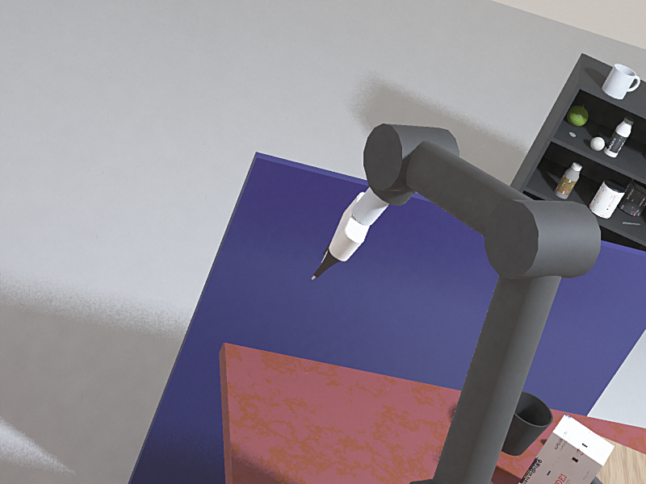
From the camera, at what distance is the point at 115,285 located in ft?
10.20

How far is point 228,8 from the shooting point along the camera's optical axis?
488.7 cm

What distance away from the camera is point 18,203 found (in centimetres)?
324.5

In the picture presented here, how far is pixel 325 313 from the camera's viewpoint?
2.25 meters

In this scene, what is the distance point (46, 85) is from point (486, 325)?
8.692 feet

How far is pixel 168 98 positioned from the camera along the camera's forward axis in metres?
4.05

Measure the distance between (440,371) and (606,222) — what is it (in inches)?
56.07

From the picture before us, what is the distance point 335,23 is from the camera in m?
5.18

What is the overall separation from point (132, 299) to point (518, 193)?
5.720 ft

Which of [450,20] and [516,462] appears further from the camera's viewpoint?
[450,20]

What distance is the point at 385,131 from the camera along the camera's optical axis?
1.74 metres

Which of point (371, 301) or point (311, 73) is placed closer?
point (371, 301)

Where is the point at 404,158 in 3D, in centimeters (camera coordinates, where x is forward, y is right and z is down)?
(170.7, 12.5, -12.7)

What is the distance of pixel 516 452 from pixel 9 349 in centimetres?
135.4

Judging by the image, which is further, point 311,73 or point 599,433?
point 311,73

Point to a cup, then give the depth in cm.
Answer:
(526, 423), 195.3 cm

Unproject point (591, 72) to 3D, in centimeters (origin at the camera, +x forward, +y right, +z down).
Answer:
(351.4, 84.1, -53.2)

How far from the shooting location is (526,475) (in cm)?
188.4
